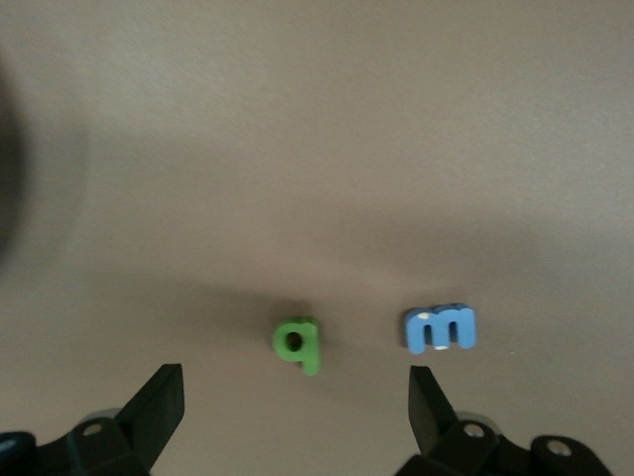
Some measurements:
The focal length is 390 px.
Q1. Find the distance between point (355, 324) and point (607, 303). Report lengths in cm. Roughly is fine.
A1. 14 cm

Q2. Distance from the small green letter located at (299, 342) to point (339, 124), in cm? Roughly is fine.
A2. 12 cm

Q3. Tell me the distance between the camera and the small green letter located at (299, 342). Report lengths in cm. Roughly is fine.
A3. 22 cm

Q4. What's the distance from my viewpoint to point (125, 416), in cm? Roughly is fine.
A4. 12 cm

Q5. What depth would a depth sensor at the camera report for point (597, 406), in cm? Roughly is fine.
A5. 22 cm

